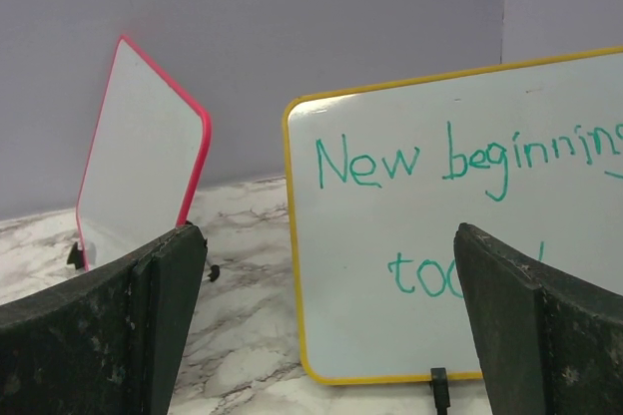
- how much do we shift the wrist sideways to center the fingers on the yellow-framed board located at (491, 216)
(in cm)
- right: 14.0 centimetres
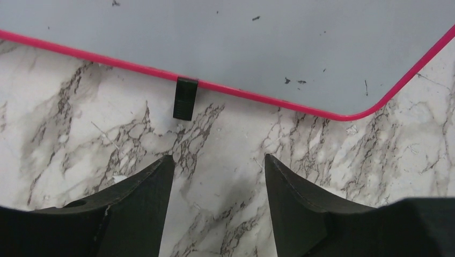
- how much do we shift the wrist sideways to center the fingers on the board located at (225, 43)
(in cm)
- right: 0.5 centimetres
